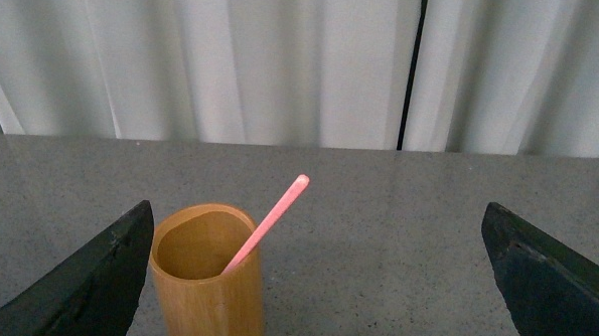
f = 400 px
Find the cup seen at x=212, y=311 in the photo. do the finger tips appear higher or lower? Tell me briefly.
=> In the photo, the finger tips appear higher than the cup seen at x=212, y=311.
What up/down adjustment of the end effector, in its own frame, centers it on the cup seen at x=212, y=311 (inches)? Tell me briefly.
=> Move the gripper 7.1 inches down.
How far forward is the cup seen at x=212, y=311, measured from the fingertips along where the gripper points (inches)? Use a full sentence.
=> Along the gripper's pointing direction, the cup seen at x=212, y=311 lies ahead of the fingertips by 3.8 inches.
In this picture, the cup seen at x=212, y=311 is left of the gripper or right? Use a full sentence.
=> Aligning the TCP with the cup seen at x=212, y=311 requires a shift to the left.
